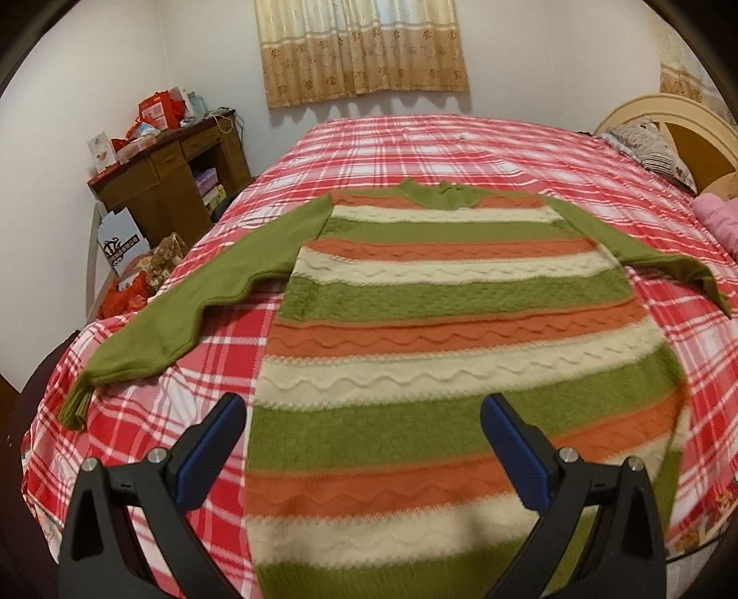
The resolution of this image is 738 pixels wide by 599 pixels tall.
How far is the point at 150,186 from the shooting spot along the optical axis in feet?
3.599

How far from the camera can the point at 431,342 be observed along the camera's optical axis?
0.737 feet

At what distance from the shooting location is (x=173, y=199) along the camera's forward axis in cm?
123.1

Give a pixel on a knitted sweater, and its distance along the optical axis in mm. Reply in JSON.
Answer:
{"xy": [451, 332], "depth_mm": 228}

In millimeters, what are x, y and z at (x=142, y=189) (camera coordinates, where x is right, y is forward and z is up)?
(-1208, 1098, 693)

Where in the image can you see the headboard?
[682,134]

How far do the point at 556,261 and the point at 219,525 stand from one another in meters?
0.430

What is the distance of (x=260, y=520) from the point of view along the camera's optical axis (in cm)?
15.1

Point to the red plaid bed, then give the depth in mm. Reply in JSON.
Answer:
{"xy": [437, 143], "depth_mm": 660}

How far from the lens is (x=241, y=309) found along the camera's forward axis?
0.274 metres

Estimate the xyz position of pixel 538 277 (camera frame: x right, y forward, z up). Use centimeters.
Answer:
(19.0, 25.7, 4.0)

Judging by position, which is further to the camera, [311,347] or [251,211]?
[251,211]

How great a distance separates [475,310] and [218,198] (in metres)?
2.086

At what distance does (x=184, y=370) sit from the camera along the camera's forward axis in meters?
0.231

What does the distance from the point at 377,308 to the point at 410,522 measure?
0.585 ft

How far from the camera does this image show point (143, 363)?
226 millimetres

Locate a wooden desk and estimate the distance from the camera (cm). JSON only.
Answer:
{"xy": [171, 184], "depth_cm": 119.5}

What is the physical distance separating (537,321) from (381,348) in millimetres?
146

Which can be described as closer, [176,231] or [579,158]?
[579,158]

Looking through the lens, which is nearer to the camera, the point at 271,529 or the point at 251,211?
the point at 271,529

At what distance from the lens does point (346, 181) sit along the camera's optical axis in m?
0.483
